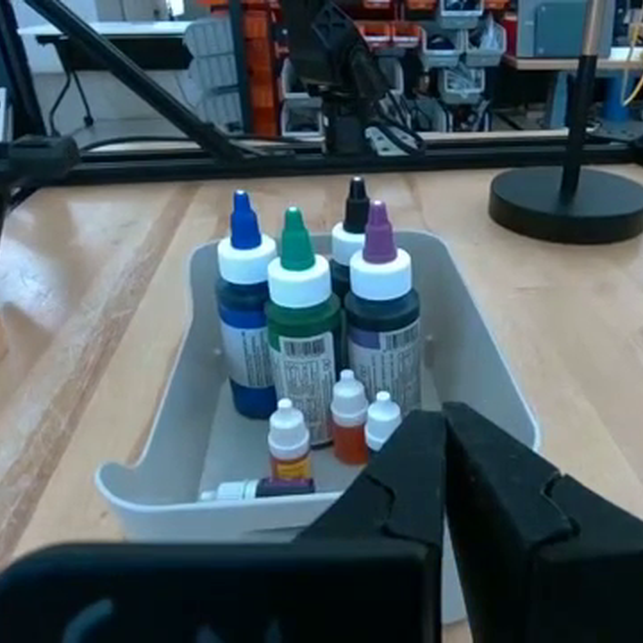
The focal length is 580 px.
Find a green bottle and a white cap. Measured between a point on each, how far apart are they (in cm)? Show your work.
Green bottle: pixel (304, 315), depth ≈ 24.9 cm
White cap: pixel (384, 413), depth ≈ 24.9 cm
Difference across the image ≈ 5.5 cm
Depth difference = 24.9 - 24.9 = 0.0 cm
Total distance = √(difference across the image² + depth difference²) = √(5.5² + 0.0²) = 5.5 cm
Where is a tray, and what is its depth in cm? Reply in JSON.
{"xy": [206, 449], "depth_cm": 28.7}
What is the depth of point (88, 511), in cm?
26.0
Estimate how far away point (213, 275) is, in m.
0.303
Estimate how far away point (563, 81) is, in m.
2.322
